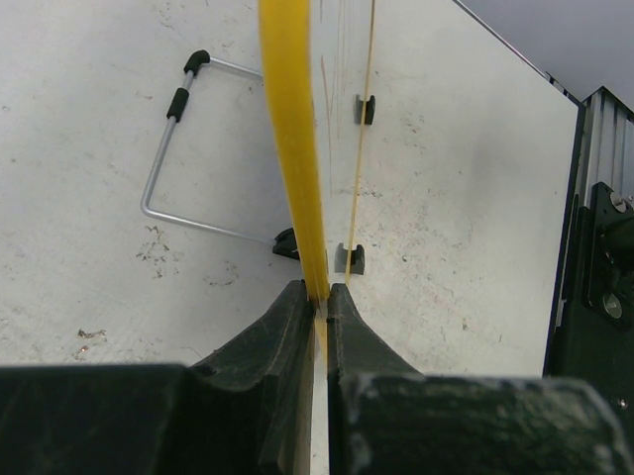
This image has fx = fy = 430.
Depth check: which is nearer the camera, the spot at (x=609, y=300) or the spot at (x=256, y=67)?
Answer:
the spot at (x=256, y=67)
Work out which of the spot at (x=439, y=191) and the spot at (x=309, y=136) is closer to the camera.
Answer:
the spot at (x=309, y=136)
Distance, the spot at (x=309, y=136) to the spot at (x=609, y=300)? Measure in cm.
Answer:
52.6 cm
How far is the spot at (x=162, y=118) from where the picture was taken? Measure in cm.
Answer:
33.6 cm
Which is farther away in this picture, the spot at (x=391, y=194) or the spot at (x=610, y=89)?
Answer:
the spot at (x=610, y=89)
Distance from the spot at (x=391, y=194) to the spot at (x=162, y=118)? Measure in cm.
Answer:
20.6 cm
